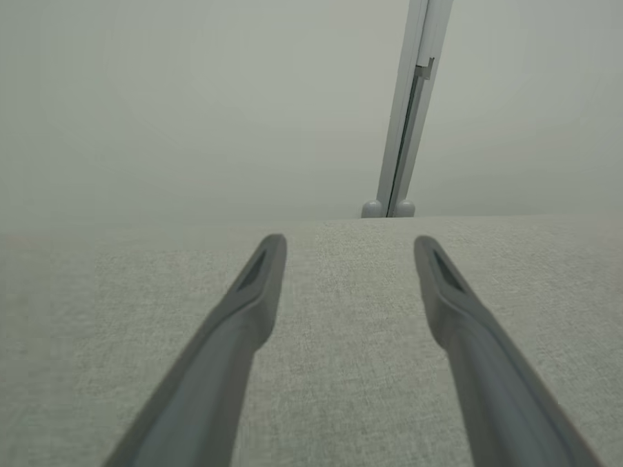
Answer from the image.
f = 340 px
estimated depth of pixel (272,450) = 14.8cm.
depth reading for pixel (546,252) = 28.9cm.
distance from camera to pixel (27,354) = 19.2cm.
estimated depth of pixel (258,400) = 16.7cm.
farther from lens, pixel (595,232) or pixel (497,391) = Pixel (595,232).
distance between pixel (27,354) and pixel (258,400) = 12.6cm.
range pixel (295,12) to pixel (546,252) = 44.3cm.
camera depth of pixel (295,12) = 46.5cm.
